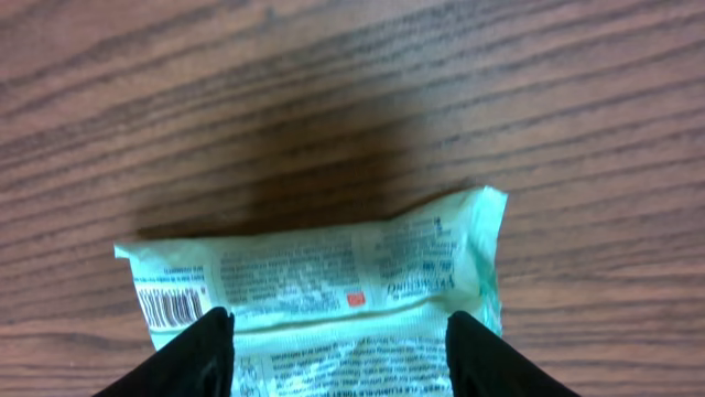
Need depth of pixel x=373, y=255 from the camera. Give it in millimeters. Its depth is about 103 millimeters.
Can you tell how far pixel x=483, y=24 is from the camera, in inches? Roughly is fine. Its depth is about 4 inches.
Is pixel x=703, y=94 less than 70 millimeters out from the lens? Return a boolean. false
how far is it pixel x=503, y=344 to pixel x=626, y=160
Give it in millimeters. My estimate is 88 millimeters.
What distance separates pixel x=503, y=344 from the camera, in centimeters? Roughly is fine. Pixel x=503, y=344 sits about 7 centimeters away.
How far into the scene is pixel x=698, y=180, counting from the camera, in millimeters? Somewhere near 120 millimeters.
